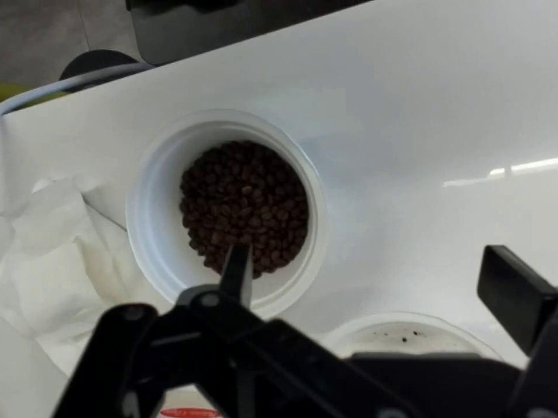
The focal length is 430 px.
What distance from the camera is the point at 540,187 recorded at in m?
0.297

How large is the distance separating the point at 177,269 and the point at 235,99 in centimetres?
15.4

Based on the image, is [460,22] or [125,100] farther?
[125,100]

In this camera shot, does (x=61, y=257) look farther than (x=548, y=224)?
Yes

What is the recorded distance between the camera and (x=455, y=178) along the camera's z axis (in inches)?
12.22

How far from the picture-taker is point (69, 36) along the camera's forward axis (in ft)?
4.628

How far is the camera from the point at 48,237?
0.393 m

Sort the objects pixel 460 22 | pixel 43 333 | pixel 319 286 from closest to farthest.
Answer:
pixel 460 22
pixel 319 286
pixel 43 333

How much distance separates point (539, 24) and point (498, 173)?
0.332 ft

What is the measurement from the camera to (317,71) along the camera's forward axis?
0.326 metres

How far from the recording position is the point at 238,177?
33.4cm

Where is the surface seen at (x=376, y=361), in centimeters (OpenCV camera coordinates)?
(2.1, 3.4, 9.3)

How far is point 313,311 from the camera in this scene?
353 mm

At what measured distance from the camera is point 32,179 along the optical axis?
409mm

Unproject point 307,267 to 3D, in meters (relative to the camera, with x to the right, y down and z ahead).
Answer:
(0.020, 0.041, 0.295)

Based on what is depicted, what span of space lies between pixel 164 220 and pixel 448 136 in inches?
9.35

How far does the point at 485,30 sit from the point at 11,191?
433mm

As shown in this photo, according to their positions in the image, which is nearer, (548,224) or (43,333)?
(548,224)

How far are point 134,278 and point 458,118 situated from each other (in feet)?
0.976

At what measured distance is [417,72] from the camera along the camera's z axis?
308mm

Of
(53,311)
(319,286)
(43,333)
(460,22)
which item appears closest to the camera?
(460,22)

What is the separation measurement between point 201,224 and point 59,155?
156 mm

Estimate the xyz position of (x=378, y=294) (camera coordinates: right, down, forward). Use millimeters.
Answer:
(79, 68, 336)
